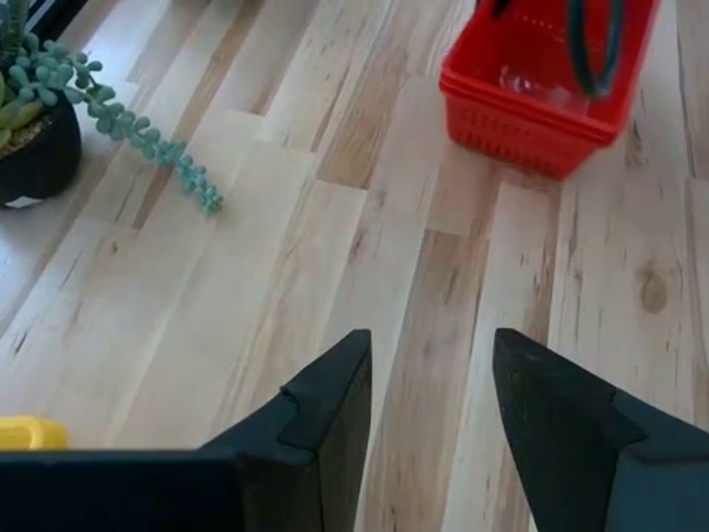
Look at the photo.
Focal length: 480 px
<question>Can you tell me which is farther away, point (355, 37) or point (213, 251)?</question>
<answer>Point (355, 37)</answer>
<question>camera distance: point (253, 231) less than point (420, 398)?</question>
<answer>Nope</answer>
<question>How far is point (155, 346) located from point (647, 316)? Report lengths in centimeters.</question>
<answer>About 29.8 cm</answer>
